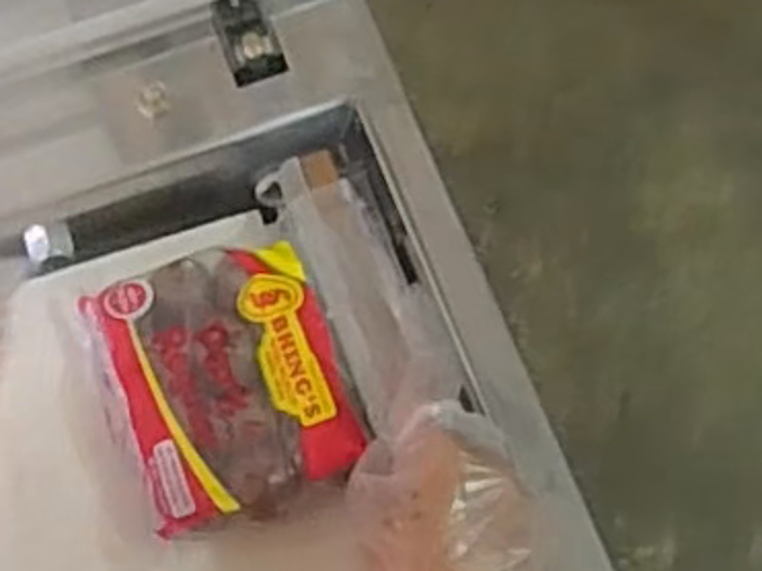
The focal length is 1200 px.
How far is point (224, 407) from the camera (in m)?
0.530
